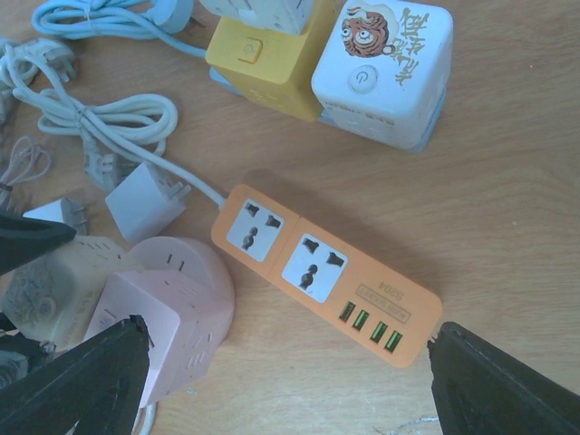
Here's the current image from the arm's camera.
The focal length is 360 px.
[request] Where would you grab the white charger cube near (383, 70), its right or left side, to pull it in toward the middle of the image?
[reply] left
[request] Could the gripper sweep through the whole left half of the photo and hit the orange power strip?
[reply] no
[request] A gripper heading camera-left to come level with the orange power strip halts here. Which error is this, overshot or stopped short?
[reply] overshot
